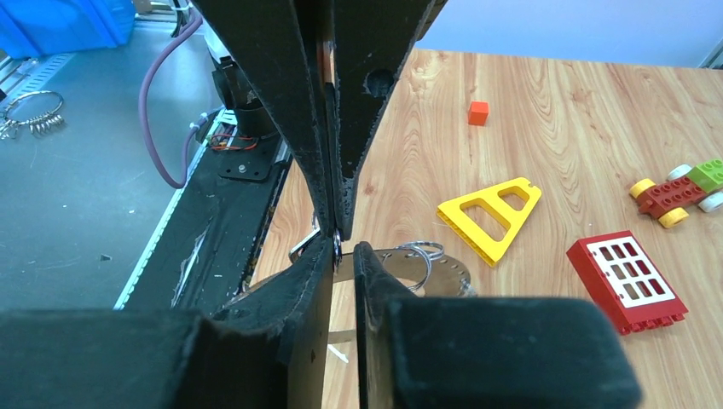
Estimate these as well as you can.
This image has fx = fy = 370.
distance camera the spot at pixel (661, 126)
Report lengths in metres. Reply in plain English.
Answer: In this image, the depth of the spot at pixel (661, 126) is roughly 0.55m.
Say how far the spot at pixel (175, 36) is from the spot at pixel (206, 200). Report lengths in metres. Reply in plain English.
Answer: Measured in 3D, the distance from the spot at pixel (175, 36) to the spot at pixel (206, 200) is 0.44m.
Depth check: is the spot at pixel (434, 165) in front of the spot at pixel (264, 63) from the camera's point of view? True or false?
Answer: false
